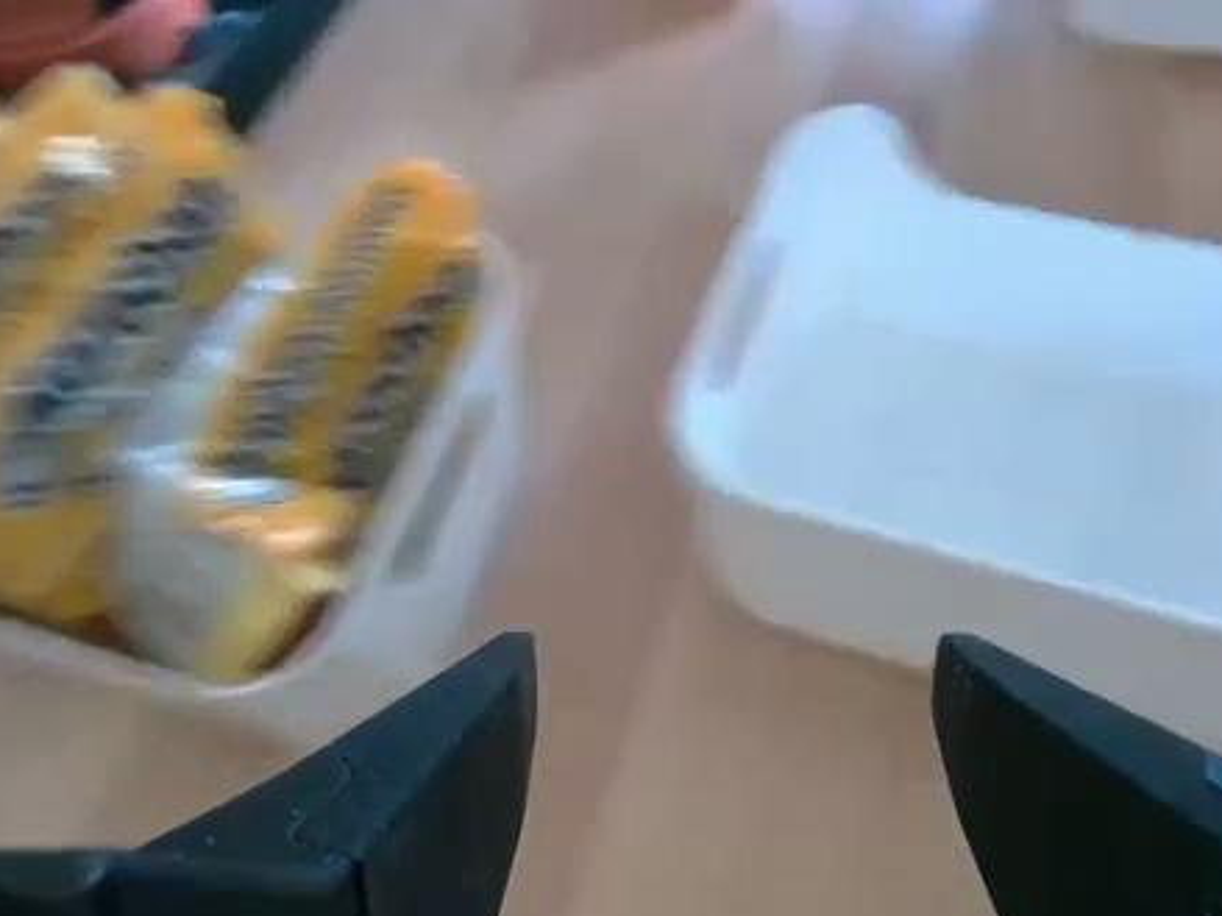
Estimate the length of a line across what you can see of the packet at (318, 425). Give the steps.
True span ≈ 4.0 cm
Edges: (226, 373), (391, 467)
Span in pixels = √((391 - 226)² + (467 - 373)²) = 190 px
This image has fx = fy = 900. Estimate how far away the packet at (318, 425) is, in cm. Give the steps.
Distance = focal length · true span / span in pixels = 900 · 4.0 / 190 = 18.9 cm
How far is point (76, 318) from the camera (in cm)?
19.9
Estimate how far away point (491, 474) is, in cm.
26.1
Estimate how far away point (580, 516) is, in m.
0.29
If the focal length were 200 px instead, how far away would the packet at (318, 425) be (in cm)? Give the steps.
Distance = focal length · true span / span in pixels = 200 · 4.0 / 190 = 4.2 cm
